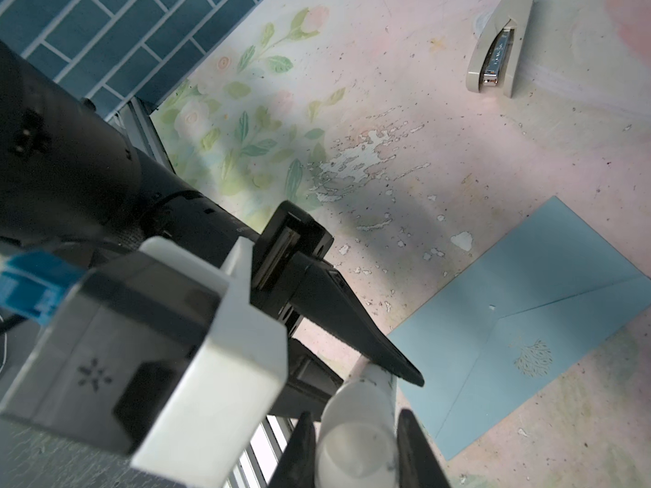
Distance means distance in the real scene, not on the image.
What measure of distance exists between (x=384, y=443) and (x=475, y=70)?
13.65 inches

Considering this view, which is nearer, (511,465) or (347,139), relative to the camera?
(511,465)

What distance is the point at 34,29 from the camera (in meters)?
0.466

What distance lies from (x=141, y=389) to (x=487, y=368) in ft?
0.923

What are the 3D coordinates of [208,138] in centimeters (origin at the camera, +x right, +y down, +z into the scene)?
(-17.2, -14.7, 48.5)

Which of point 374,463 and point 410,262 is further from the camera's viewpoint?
point 410,262

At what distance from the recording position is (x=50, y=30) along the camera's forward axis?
473 millimetres

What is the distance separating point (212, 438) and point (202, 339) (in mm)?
20

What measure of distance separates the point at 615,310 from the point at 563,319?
3.9 cm

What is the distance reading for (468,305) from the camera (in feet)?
0.928

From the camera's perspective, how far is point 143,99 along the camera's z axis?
0.592 metres

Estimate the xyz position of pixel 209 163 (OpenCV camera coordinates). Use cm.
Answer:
(-16.5, -10.9, 47.0)

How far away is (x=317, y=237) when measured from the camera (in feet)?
0.514

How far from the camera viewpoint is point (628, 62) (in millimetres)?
278

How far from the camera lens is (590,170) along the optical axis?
26.9 centimetres

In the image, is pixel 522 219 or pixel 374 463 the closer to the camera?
pixel 374 463

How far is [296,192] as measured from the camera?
396mm
